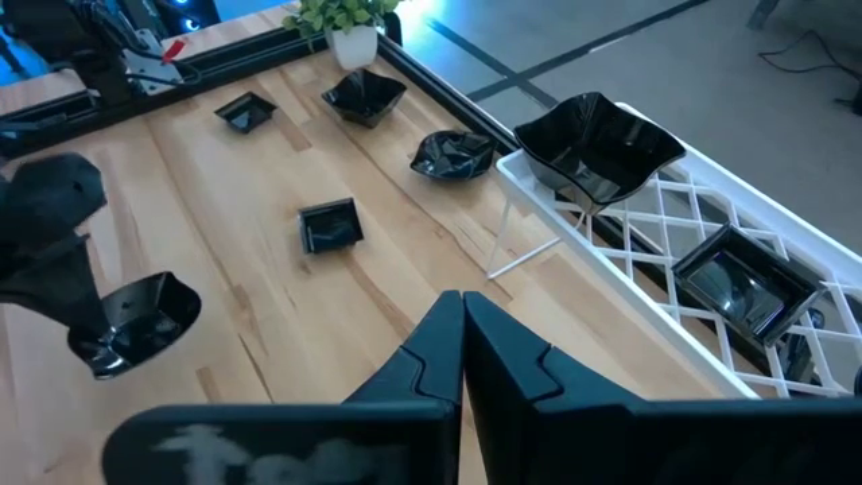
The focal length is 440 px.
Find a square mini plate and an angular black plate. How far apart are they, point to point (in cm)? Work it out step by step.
Square mini plate: at (330, 229), depth ≈ 46.9 cm
Angular black plate: at (734, 275), depth ≈ 26.8 cm
Gap across the image ≈ 29.5 cm
Depth gap = 46.9 - 26.8 = 20.1 cm
Distance = √(gap across the image² + depth gap²) = √(29.5² + 20.1²) = 35.7 cm
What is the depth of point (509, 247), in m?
0.469
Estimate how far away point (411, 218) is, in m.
0.491
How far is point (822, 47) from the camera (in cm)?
233.8
